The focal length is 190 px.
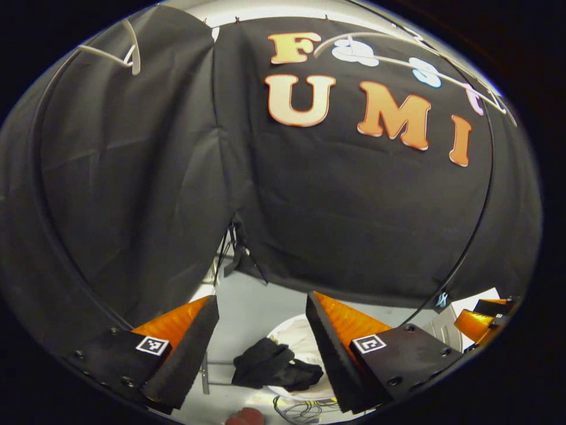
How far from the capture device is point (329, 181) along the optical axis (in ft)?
2.828

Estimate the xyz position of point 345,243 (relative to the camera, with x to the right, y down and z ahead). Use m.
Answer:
(0.327, 0.180, 0.934)

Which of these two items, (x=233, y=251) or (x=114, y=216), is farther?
(x=233, y=251)

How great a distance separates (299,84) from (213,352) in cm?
151.7

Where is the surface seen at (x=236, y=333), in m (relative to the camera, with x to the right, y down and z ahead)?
(-0.208, 0.689, 0.737)

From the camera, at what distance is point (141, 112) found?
1.372 feet

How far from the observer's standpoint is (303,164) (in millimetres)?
868

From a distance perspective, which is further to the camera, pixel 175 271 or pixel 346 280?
pixel 346 280

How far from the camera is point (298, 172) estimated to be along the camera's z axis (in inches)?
34.84

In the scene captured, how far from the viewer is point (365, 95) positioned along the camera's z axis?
2.284 feet

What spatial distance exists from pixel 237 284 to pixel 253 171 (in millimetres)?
739

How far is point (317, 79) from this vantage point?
692 mm

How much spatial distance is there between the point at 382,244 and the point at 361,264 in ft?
0.561

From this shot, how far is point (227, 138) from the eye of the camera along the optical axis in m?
0.877

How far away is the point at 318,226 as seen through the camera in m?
0.944

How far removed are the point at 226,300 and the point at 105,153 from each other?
0.972 metres

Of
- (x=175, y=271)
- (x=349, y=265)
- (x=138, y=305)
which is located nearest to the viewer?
(x=138, y=305)
